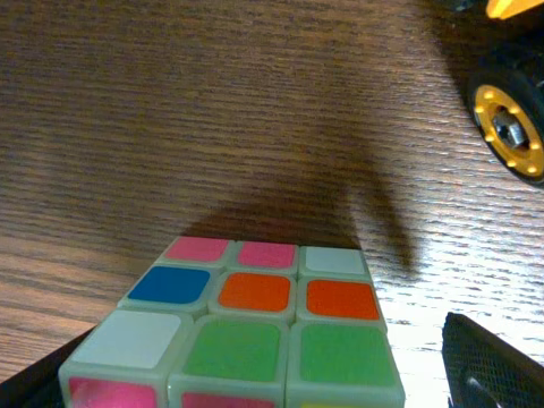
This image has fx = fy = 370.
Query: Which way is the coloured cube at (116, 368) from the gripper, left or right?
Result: left
